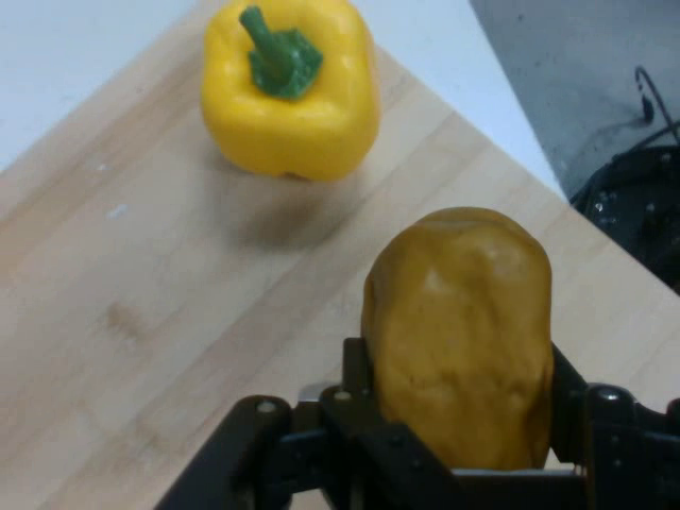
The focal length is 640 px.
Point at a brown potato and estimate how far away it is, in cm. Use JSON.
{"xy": [458, 335], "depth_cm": 15.4}
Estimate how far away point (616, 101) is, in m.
0.924
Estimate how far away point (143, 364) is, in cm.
29.3
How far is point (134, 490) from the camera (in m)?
0.278
